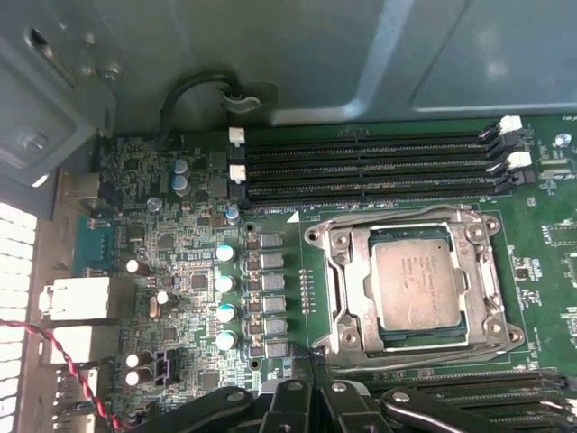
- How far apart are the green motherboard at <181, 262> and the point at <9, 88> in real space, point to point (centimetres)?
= 10.0
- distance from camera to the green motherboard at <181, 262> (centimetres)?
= 18.0
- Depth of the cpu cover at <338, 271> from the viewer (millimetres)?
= 175
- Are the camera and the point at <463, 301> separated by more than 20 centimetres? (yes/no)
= No.
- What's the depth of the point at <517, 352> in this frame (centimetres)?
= 17.1
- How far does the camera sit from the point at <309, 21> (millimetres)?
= 137
